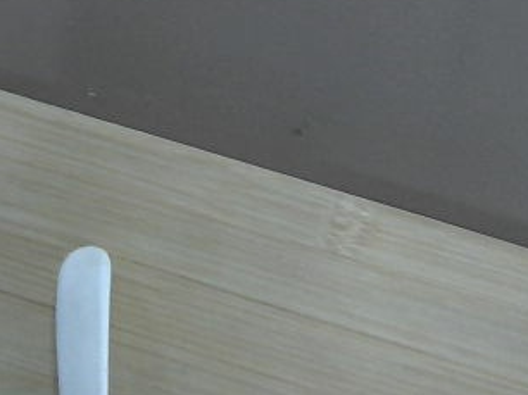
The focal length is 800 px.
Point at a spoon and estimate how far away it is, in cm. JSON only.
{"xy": [87, 269], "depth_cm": 26.6}
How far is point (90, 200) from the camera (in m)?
0.269
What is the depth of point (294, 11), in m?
0.287
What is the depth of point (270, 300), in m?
0.266
